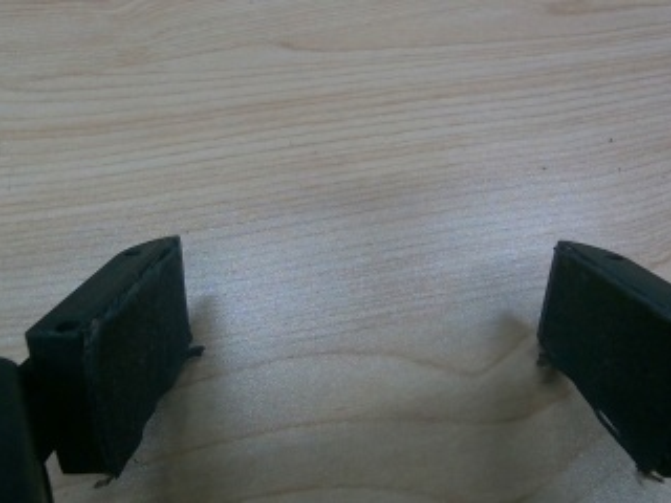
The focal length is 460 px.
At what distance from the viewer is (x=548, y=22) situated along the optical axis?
0.160 meters

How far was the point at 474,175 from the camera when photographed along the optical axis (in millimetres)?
132

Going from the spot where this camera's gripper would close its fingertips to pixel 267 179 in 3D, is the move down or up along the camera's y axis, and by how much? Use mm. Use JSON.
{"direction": "up", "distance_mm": 28}

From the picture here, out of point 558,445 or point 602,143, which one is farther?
point 602,143

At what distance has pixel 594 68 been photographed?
15.2cm

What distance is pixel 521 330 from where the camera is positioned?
0.112 m

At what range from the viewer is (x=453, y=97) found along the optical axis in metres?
0.144

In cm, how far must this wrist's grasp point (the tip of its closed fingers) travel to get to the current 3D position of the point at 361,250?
1.0

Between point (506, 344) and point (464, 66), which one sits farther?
point (464, 66)

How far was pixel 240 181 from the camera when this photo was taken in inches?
5.02

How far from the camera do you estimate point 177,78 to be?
0.144 metres

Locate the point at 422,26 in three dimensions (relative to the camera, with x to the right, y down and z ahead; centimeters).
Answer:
(3.0, -7.8, 15.7)

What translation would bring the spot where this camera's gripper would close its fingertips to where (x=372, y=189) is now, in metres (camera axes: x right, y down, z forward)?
(0.004, -0.025, 0.013)

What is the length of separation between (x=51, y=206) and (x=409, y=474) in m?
0.115

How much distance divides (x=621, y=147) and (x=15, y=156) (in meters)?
0.180

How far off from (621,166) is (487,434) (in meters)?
0.089

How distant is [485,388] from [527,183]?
0.199 ft

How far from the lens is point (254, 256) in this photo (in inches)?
4.64

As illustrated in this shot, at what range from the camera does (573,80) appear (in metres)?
0.149

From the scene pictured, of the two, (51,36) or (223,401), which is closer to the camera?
(223,401)

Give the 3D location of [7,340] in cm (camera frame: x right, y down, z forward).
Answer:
(-7.8, 2.1, 10.6)

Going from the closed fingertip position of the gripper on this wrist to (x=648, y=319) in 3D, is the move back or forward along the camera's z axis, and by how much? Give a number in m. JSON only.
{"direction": "back", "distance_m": 0.045}

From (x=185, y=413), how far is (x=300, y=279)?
0.041m

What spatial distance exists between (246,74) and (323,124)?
0.107ft

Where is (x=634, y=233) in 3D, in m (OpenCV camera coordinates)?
(0.081, -0.005, 0.126)
